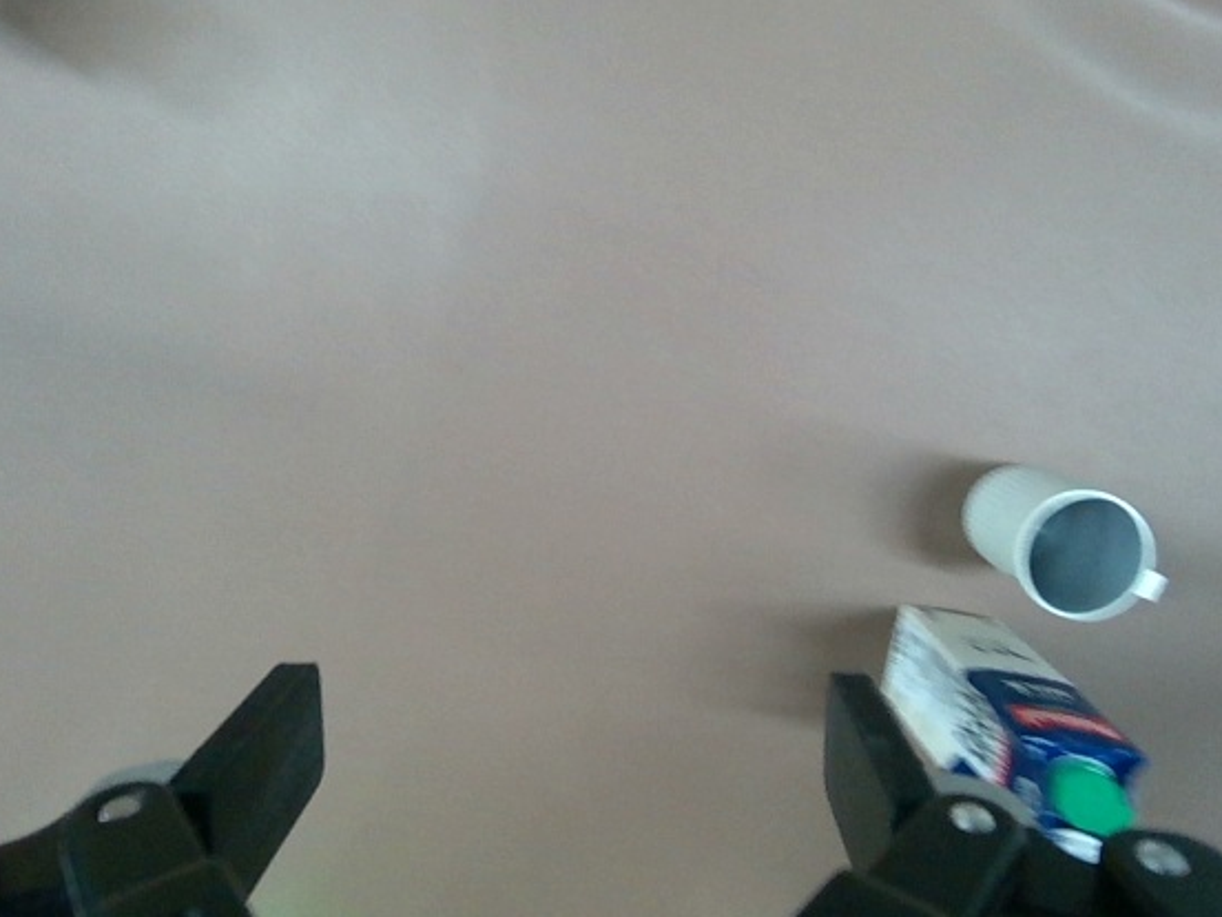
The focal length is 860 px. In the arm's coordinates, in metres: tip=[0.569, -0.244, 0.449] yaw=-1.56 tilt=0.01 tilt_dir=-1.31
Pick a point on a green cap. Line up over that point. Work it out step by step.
Green cap: at (1088, 796)
Spot straight below the gripper: (610, 428)
Offset right in the picture ≈ 0.240 m
Offset up in the picture ≈ -0.166 m
Picture right, in the arm's axes = (cos(yaw), sin(yaw)) = (cos(-1.56), sin(-1.56)) = (0.011, -1.000)
Picture up, in the arm's axes = (-sin(yaw), cos(yaw)) = (1.000, 0.011)
Move = offset right × picture right + offset up × picture up = 0.240 × (0.011, -1.000) + (-0.166) × (1.000, 0.011) = (-0.163, -0.242) m
Goal = tip + move = (0.569, -0.244) + (-0.163, -0.242) = (0.406, -0.486) m
Distance to move = √((-0.163)² + (-0.242)²) = 0.292 m
Lined up before moving (within 0.02 m)? 0.292 ≥ 0.02, so no
